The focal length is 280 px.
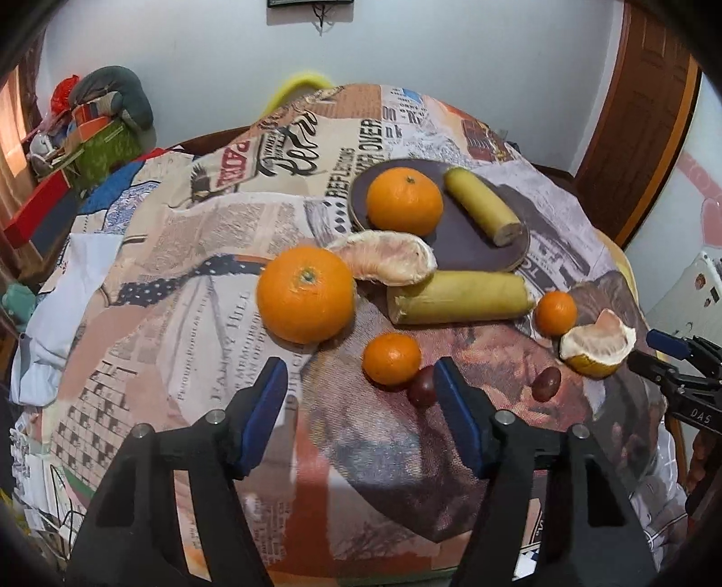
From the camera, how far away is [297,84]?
107.7 centimetres

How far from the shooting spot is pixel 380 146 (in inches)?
17.29

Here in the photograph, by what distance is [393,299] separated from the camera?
0.181 m

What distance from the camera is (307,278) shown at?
6.14 inches

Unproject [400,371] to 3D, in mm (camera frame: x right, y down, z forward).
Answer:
(21, 44, 147)

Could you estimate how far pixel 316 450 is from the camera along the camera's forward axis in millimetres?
129

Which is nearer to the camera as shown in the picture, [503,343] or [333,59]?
[503,343]

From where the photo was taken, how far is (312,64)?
1.023m

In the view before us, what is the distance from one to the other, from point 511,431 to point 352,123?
1.830 feet

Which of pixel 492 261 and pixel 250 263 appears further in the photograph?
pixel 492 261

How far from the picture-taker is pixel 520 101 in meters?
1.269

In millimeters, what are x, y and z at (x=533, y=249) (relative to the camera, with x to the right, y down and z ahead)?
(181, -44, 251)

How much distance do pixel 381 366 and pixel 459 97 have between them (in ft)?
5.640

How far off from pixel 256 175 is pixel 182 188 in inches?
4.44

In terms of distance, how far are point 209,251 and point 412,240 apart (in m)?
0.173

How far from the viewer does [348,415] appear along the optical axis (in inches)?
5.67

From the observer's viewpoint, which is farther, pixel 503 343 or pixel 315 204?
pixel 315 204

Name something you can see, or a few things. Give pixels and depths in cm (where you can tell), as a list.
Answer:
- pomelo segment [384,262]: 18.5 cm
- wooden door [641,113]
- dark round plate [469,246]: 25.1 cm
- newspaper-print cloth [203,289]: 18.7 cm
